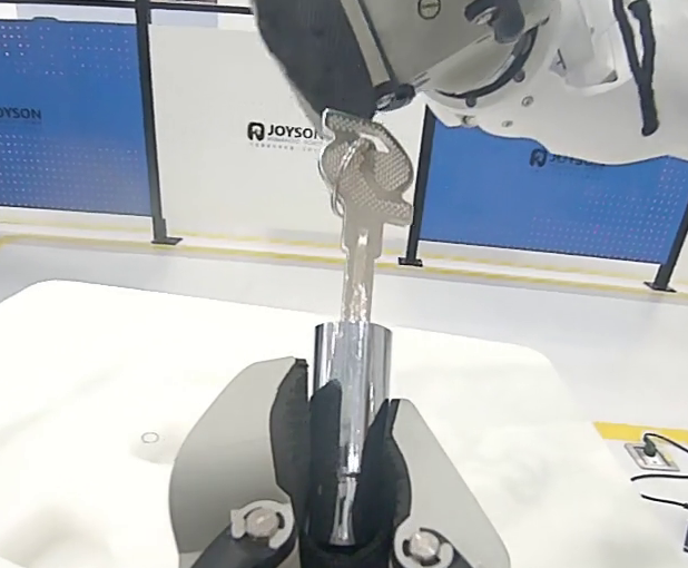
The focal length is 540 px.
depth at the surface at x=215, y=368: 16.2 inches
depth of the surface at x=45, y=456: 11.1 inches
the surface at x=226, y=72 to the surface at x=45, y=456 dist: 118.6 inches
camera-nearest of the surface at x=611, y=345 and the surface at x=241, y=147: The surface at x=611, y=345
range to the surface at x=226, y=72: 119.3 inches
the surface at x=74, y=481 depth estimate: 10.5 inches
